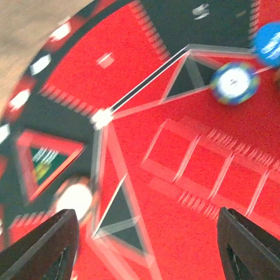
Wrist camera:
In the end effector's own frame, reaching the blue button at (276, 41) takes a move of 133 mm right, 66 mm up and 183 mm forward.
